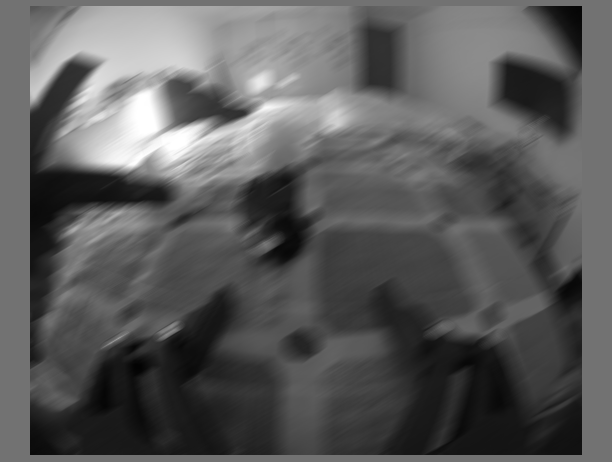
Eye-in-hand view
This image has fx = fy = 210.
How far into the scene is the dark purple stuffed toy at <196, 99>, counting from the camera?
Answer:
115.6 cm.
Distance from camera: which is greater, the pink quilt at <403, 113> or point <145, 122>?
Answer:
The pink quilt at <403, 113>.
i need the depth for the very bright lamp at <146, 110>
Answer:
54.3 cm.
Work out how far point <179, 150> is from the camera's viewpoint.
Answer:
35.7 cm.
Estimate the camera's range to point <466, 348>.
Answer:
5.6 cm.
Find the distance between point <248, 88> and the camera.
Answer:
284.5 cm.
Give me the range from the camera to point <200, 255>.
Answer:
14.7 cm.
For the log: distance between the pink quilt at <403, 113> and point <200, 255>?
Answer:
98.6 cm.
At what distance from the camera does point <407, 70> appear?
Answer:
272.5 cm.
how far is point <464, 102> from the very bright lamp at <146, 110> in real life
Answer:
288.6 cm.
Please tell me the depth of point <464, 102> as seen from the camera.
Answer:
158.4 cm.
